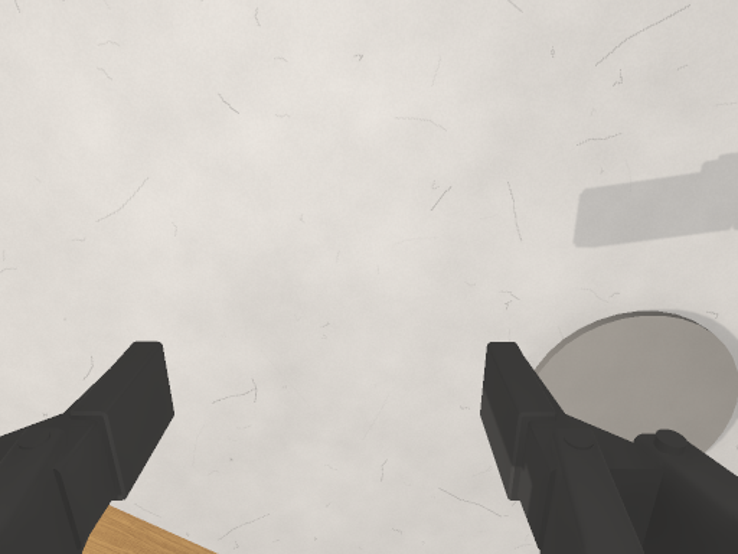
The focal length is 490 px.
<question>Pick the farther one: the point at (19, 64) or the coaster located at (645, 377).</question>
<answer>The coaster located at (645, 377).</answer>
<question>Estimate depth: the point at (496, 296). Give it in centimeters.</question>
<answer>19.3cm.</answer>
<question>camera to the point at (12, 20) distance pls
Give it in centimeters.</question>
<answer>15.5cm.</answer>
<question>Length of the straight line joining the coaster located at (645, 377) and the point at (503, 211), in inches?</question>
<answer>3.7in.</answer>
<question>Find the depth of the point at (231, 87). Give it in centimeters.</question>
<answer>16.3cm.</answer>
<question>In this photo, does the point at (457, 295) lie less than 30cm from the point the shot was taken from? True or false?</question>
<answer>True.</answer>
